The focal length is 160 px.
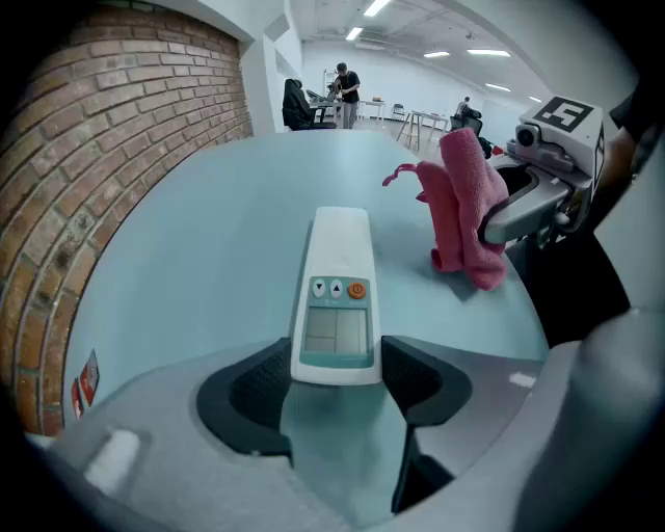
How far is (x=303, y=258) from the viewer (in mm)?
142

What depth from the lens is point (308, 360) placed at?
8.1cm

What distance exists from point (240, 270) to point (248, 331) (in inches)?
2.31

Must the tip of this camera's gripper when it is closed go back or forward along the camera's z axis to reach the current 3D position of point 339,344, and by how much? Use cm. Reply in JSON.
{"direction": "back", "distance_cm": 2.4}

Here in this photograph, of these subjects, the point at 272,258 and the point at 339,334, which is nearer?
the point at 339,334

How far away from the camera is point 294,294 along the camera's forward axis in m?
0.12

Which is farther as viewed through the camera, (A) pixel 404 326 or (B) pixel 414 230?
(B) pixel 414 230

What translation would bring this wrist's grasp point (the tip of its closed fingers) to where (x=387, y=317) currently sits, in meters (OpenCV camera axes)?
(0.030, -0.010, 0.003)

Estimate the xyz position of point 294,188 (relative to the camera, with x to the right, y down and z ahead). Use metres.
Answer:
(-0.061, -0.104, 0.210)

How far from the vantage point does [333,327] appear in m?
0.09

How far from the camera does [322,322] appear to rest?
3.69 inches

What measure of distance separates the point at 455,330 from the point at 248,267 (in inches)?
7.44

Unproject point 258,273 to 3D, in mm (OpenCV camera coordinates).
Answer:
(-71, 11, 132)

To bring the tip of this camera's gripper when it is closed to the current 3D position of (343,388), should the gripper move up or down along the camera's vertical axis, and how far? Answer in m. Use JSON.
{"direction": "down", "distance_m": 0.028}

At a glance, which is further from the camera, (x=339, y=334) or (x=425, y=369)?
(x=339, y=334)

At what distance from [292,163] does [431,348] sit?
32.9 cm

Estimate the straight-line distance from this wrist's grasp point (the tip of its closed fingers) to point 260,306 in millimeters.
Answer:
72

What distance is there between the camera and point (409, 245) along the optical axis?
153mm

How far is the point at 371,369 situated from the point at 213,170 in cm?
44.9

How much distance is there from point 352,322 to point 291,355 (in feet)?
0.14

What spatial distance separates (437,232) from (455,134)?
0.07 metres

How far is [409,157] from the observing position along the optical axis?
0.30 m

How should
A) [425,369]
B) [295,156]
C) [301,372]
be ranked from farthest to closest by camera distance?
[295,156]
[301,372]
[425,369]

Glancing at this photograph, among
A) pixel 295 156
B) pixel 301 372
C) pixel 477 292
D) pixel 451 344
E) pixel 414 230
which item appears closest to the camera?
pixel 301 372

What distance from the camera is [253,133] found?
102.8 cm

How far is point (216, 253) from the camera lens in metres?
0.14

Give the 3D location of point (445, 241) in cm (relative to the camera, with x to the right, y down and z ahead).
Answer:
(9.0, -1.6, 11.5)
